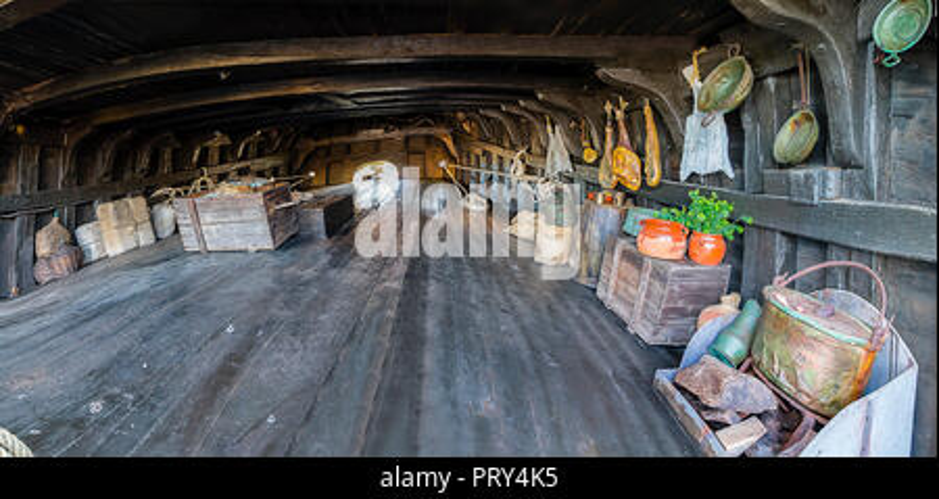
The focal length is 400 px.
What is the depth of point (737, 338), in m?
1.959
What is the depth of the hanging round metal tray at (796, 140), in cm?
196.6
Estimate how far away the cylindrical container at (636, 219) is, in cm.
319.7
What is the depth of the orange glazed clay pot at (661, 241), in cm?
252.9
